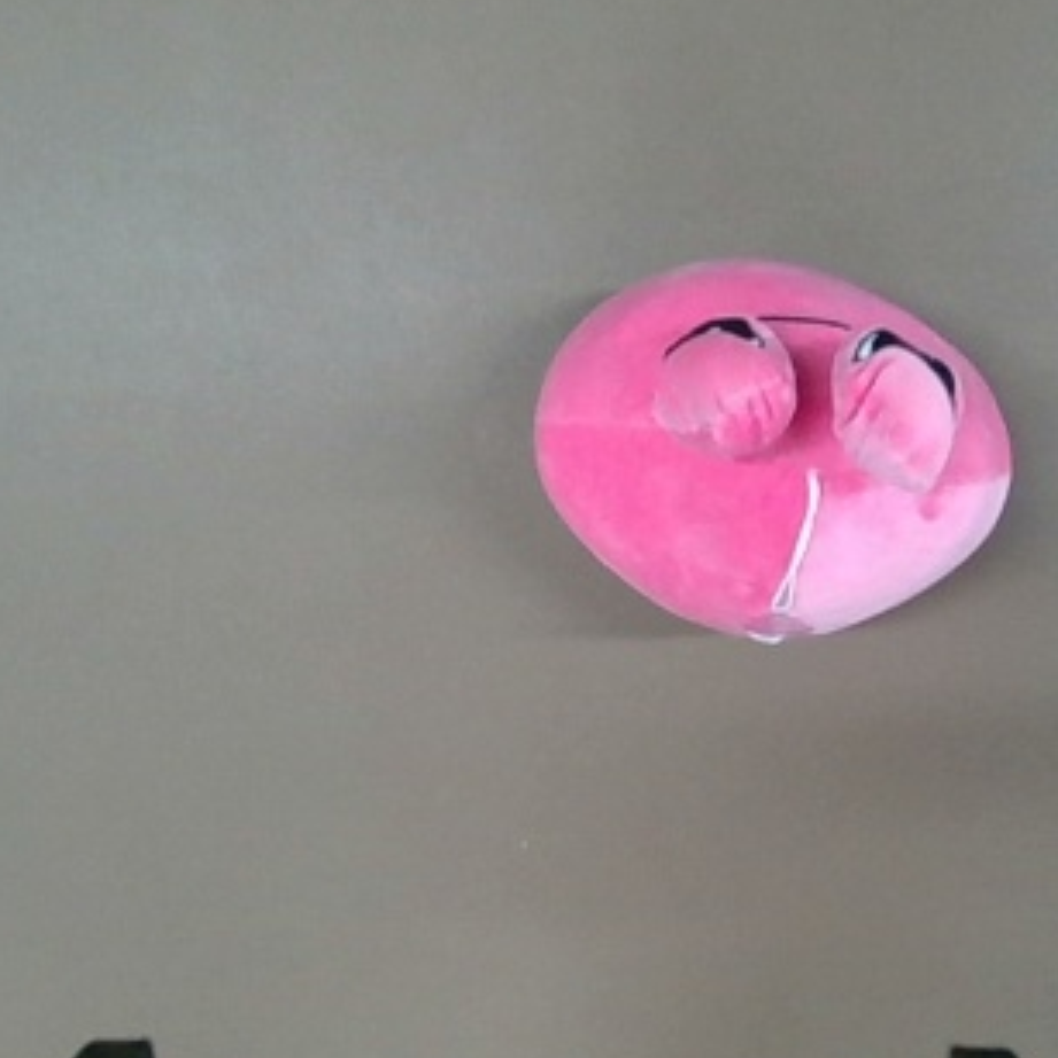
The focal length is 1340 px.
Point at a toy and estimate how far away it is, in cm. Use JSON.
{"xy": [766, 442], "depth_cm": 45.9}
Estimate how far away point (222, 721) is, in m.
0.646
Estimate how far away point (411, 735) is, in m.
0.645
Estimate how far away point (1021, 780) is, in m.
0.642
